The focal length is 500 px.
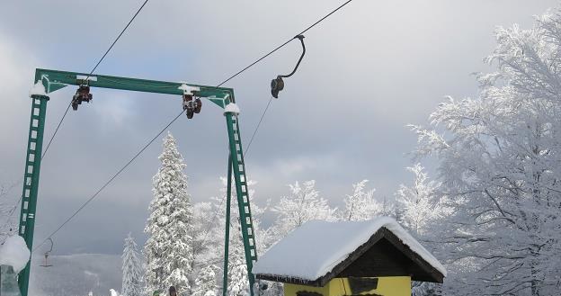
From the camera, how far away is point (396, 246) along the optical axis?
7.13 meters

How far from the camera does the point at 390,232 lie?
7094 millimetres

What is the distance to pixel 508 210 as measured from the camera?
1257 cm

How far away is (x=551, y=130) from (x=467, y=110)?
3.72m

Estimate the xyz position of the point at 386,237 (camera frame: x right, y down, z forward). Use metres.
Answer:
(1.49, 1.26, 7.09)

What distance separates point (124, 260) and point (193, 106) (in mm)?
27254

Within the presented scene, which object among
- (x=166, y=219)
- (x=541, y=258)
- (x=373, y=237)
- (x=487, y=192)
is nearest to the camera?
(x=373, y=237)

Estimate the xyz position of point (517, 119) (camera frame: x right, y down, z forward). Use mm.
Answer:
(5988, -727, 12742)

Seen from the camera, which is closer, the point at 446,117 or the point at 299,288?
the point at 299,288

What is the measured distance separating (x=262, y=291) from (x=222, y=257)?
2320 centimetres

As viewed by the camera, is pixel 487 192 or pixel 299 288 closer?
pixel 299 288

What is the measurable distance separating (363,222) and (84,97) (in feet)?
30.3

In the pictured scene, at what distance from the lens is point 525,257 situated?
453 inches

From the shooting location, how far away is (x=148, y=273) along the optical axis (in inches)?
1201

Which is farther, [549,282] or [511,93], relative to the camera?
[511,93]

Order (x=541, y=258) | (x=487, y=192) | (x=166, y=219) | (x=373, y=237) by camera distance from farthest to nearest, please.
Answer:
(x=166, y=219) → (x=487, y=192) → (x=541, y=258) → (x=373, y=237)

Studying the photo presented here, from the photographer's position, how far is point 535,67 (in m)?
11.3

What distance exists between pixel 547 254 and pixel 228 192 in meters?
8.12

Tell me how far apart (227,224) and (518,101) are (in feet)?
29.3

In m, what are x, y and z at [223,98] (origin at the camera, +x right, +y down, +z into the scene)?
(-1.71, -1.48, 15.06)

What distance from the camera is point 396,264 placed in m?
7.47

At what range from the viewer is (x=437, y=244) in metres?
14.0

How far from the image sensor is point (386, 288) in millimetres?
7254
